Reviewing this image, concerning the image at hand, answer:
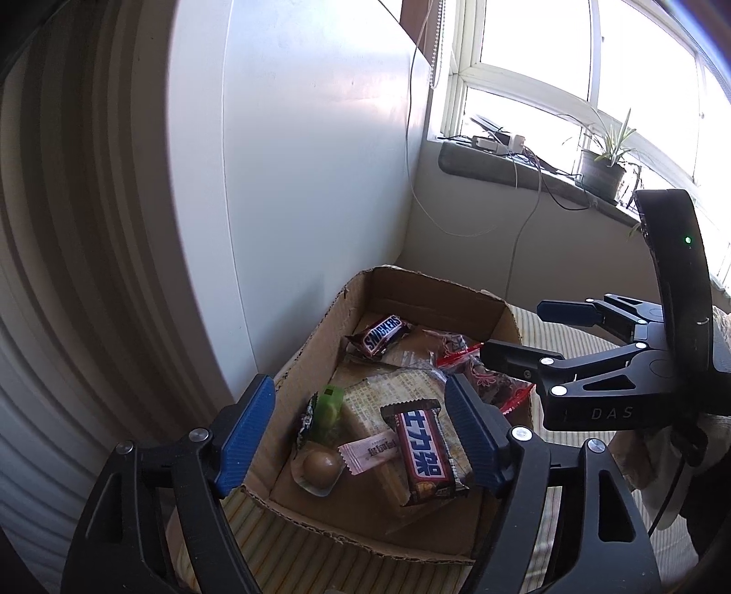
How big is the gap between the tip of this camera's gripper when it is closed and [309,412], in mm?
80

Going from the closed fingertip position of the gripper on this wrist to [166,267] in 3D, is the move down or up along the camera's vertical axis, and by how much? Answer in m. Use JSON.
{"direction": "up", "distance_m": 0.054}

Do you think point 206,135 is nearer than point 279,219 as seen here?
Yes

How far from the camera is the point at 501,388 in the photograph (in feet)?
0.597

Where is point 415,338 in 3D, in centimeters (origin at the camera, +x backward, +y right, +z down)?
(-29.9, 6.1, 3.9)

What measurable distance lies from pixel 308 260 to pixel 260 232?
87 mm

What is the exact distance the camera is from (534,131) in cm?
98.4

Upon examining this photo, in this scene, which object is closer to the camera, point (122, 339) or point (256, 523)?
point (256, 523)

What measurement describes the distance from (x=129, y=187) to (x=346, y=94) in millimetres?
208

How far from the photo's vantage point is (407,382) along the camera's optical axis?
0.207m

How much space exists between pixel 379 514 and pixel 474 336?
224 mm

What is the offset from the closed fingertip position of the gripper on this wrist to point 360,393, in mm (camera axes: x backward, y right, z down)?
(-72, 1, 33)

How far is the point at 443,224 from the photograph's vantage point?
687 millimetres

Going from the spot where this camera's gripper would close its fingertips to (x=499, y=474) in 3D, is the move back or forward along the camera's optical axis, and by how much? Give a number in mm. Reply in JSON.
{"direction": "back", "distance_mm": 71}

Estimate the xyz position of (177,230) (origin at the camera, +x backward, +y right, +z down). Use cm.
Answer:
(-10.7, -8.3, -3.3)

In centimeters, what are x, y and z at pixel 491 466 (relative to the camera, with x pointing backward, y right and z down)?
(-6.3, 3.7, 4.6)

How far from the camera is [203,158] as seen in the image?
0.346 feet

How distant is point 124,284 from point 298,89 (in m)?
0.207

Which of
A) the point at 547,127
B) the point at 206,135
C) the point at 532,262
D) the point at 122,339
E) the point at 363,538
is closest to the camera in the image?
the point at 206,135

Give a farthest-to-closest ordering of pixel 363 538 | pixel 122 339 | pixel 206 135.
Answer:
pixel 122 339 → pixel 363 538 → pixel 206 135

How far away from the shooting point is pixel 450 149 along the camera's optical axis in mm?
581

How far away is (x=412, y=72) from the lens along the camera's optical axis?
36.6 cm

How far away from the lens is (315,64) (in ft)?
0.508

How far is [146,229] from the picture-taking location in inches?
4.62

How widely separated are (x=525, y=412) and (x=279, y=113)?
0.886ft

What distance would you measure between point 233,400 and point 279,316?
85mm

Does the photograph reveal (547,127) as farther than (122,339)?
Yes
